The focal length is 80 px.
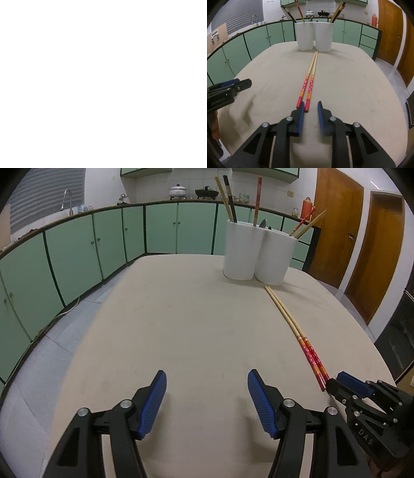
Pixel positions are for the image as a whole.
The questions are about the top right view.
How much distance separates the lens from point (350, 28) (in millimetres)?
1145

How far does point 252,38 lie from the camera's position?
90.2 cm

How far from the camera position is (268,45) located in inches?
50.28

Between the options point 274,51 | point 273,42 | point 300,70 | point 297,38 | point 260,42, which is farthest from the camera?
point 273,42

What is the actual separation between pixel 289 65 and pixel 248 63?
0.775ft

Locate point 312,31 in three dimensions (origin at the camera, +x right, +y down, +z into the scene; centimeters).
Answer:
(0.4, -19.9, 24.9)

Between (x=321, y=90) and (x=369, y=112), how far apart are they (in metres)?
0.10

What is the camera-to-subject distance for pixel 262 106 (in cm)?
12.6

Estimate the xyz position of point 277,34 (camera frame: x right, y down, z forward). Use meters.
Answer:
(-0.731, -1.082, 1.353)

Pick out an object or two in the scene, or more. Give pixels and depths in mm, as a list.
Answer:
- beige table [349,80]: 171 mm

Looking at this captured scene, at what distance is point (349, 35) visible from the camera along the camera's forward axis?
127.6 cm

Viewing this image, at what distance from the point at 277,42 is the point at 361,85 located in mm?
1801

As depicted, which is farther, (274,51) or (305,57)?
(274,51)

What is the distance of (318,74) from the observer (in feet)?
0.62

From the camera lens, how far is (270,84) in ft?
0.55

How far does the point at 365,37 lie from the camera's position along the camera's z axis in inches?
43.70

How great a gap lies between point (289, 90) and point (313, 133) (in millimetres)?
94

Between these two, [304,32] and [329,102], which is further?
[304,32]
